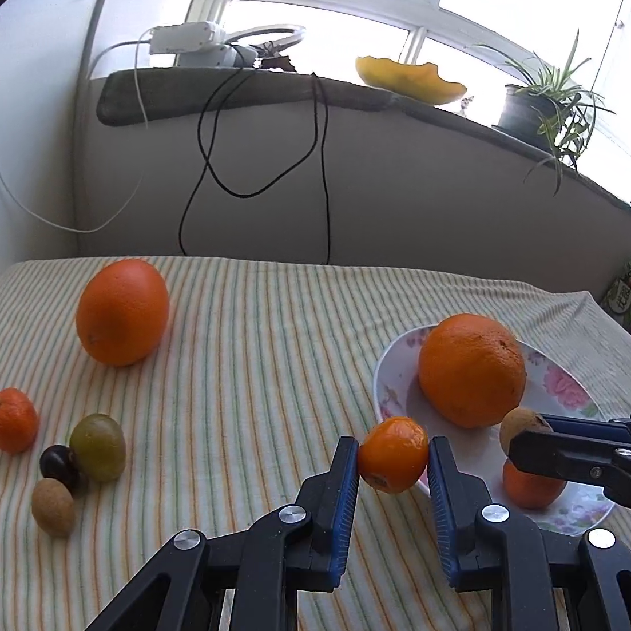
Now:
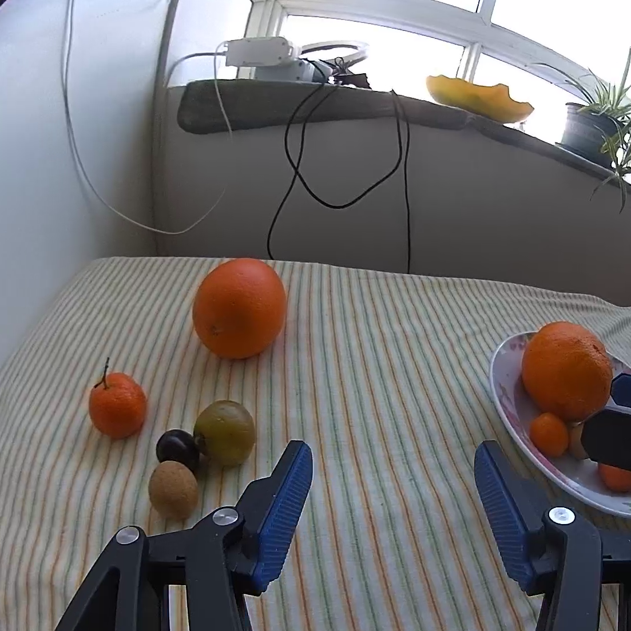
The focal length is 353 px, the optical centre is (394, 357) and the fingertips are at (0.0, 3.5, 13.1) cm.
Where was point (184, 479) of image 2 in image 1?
[58, 497]
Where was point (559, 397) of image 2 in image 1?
[456, 399]
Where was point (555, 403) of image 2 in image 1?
[451, 406]
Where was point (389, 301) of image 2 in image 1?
[285, 296]
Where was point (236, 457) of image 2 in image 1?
[108, 473]
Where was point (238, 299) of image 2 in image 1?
[114, 305]
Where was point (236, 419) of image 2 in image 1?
[105, 434]
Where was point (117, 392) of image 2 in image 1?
[7, 408]
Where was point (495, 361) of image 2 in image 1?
[383, 361]
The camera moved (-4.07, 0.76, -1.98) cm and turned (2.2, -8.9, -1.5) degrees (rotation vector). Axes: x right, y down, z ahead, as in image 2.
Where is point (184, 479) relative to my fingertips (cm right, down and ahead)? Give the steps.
Match in image 1: (58, 497)
Lens distortion: too large to triangulate
Depth by eye ≈ 13.1 cm
Right of the camera ≈ -9.4 cm
Down from the camera ≈ 5.5 cm
Offset = (right, down, depth) − fingertips = (-9.4, 5.5, 13.1) − (0.0, 3.5, 13.1) = (-9.4, 2.0, 0.0) cm
Would closing now pinch that exact spot? no
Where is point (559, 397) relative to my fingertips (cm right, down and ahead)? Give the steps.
Match in image 1: (456, 399)
Lens distortion: too large to triangulate
Depth by eye ≈ 20.5 cm
Right of the camera ≈ 10.5 cm
Down from the camera ≈ 2.5 cm
Offset = (right, down, depth) − fingertips = (10.5, 2.5, 20.5) − (0.0, 3.5, 13.1) = (10.5, -1.0, 7.4) cm
Would closing now pinch that exact spot? no
